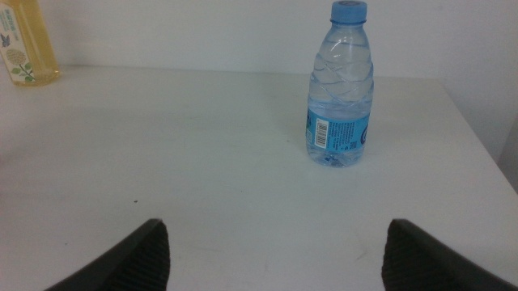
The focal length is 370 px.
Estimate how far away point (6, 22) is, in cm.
53.7
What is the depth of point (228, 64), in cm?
64.0
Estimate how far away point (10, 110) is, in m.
0.517
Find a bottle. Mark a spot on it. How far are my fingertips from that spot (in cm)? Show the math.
Where the fingertips would meet: pixel (279, 243), depth ≈ 11.9 cm
Bottle: pixel (341, 80), depth ≈ 33.2 cm
Forward = object depth - fingertip depth = 33.2 - 11.9 = 21.3 cm
Right of the fingertips ≈ 6.8 cm
Down from the fingertips ≈ -9.1 cm
Straight-line distance = √(forward² + right² + down²) = √(21.3² + 6.8² + (-9.1)²) = 24.1 cm
